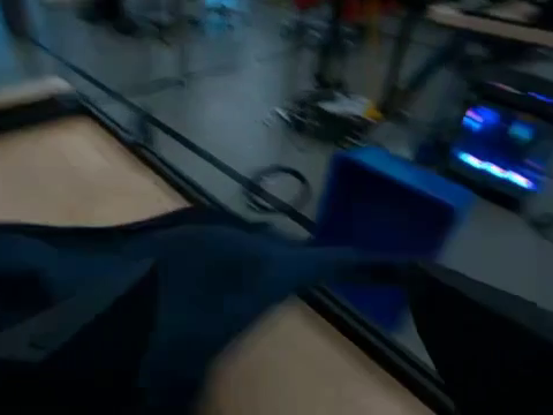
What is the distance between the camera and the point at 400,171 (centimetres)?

132.0 cm.

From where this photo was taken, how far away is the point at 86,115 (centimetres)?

61.6 cm.

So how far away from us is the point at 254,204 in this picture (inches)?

76.6 in.

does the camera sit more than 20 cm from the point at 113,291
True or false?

False.

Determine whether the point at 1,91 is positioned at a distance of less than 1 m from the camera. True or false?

True.

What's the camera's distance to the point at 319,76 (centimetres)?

287.6 cm.

